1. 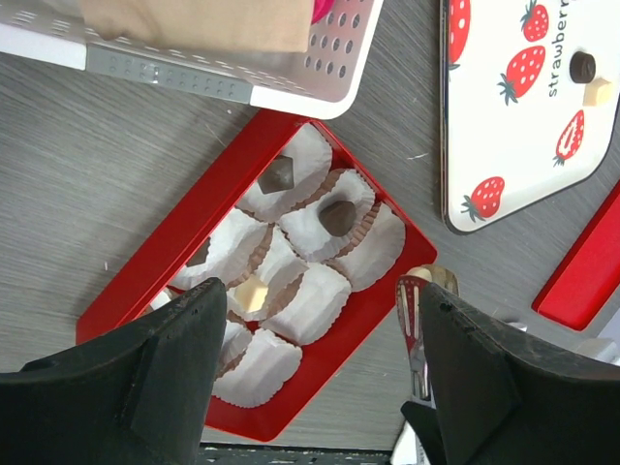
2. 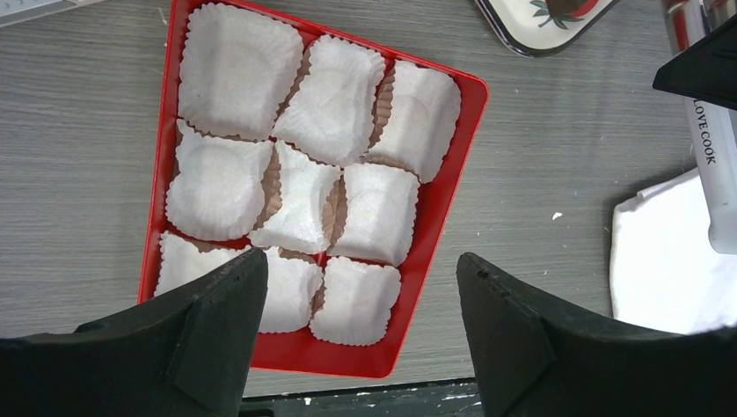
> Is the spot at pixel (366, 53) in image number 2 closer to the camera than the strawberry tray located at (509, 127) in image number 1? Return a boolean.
True
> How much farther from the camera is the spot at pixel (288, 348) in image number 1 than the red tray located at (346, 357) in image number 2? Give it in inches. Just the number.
3.3
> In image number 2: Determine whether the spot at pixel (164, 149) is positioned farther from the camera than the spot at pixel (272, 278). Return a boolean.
False
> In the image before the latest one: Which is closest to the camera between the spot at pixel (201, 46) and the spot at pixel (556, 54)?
spot at pixel (201, 46)
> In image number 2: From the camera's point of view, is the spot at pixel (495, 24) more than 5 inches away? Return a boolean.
True
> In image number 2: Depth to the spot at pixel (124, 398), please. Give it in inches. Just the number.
2.4
